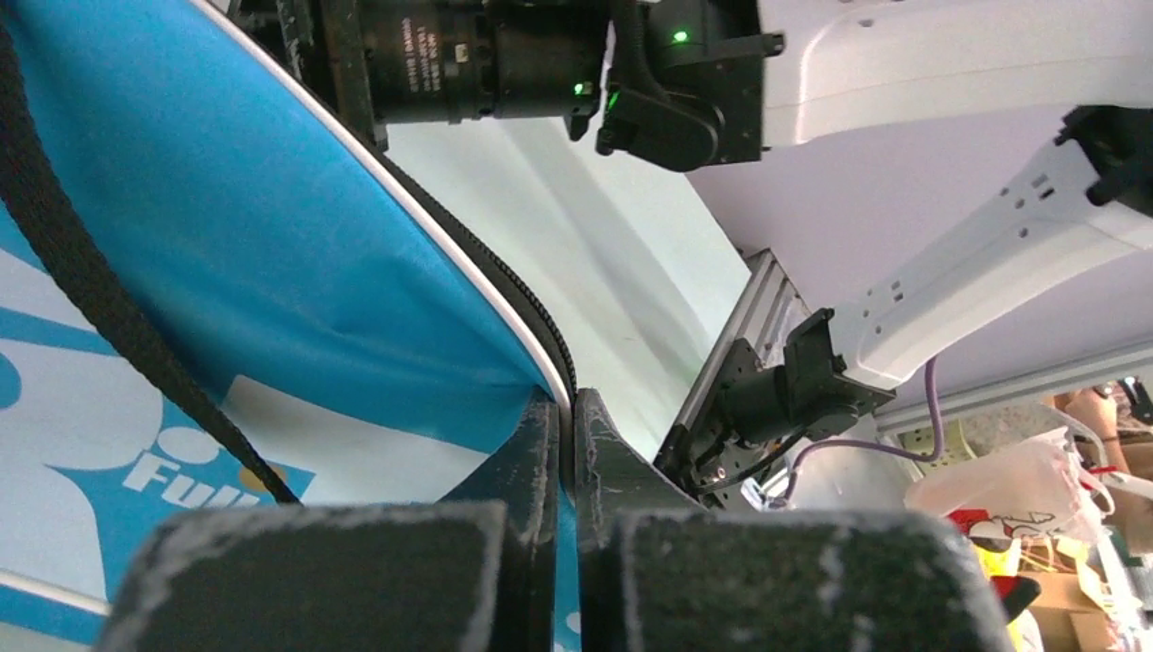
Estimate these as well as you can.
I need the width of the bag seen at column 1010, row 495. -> 11.2 centimetres
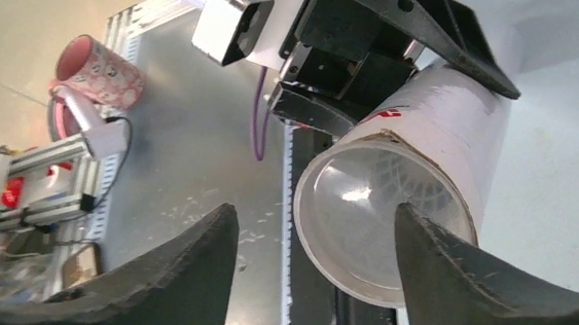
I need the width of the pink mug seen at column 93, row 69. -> 8.6 centimetres
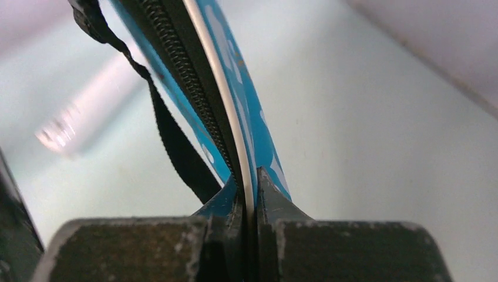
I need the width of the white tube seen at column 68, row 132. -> 7.0 centimetres
